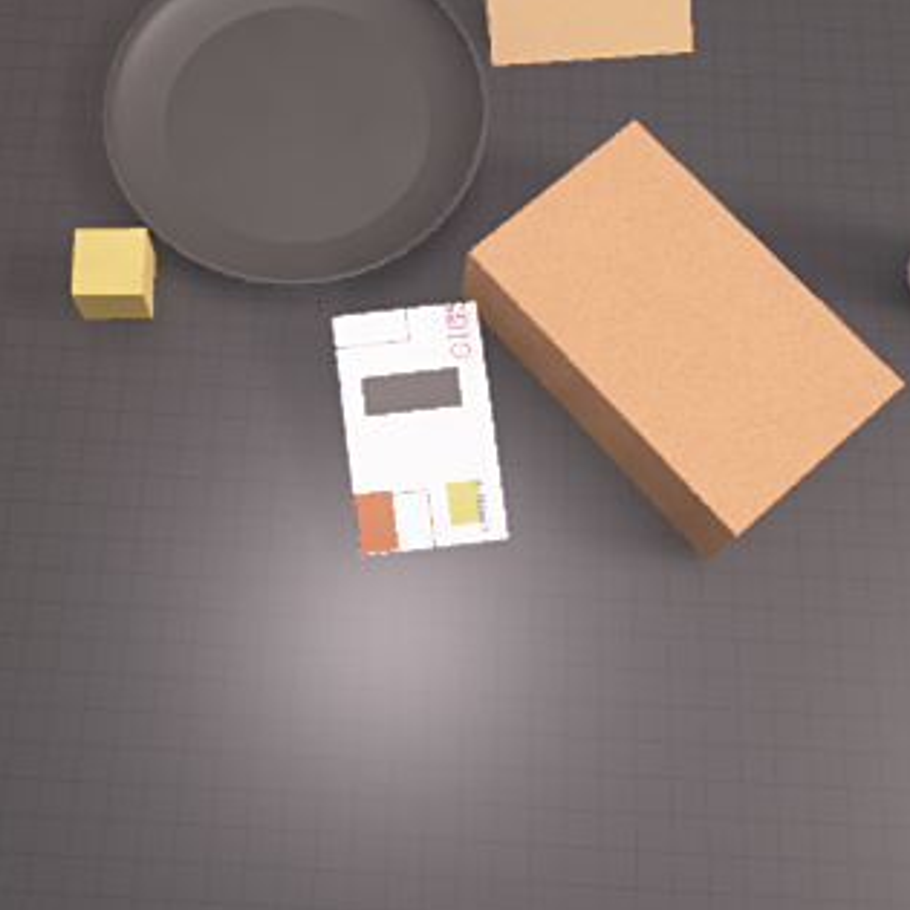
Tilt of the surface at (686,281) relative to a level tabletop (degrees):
0
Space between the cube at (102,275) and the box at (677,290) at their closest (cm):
19
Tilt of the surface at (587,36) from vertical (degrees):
66
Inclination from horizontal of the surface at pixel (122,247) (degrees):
0
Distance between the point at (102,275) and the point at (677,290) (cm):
34
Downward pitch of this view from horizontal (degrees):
75
